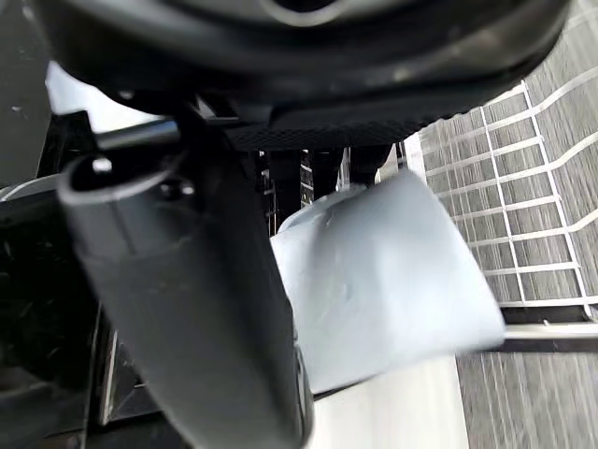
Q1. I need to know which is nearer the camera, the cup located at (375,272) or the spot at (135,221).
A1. the spot at (135,221)

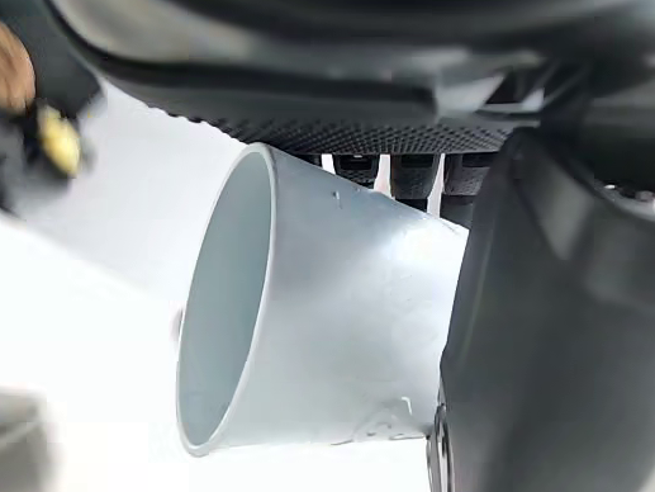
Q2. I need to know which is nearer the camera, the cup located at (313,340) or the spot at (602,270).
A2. the spot at (602,270)

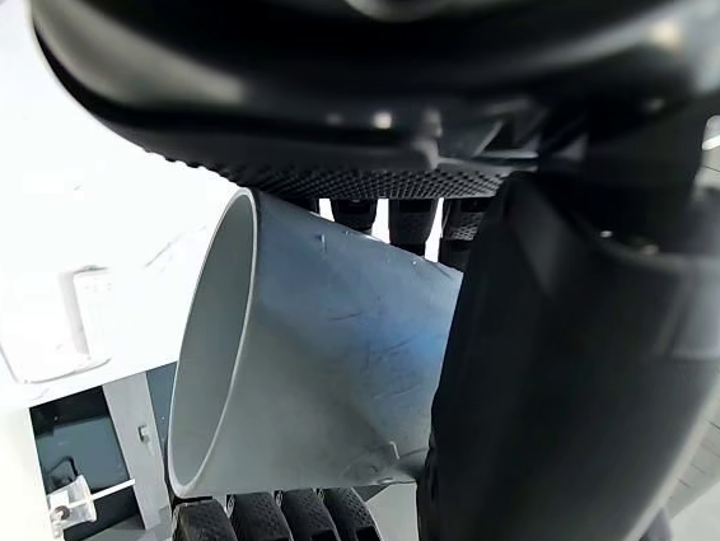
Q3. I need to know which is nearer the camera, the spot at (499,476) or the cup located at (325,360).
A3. the spot at (499,476)

